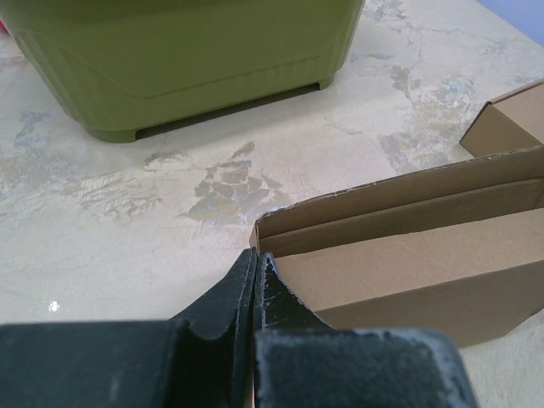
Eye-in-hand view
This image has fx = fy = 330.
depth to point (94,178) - 33.1 cm
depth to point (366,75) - 46.0 cm
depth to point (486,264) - 15.7 cm
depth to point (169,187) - 33.1 cm
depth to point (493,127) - 35.2 cm
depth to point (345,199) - 16.1 cm
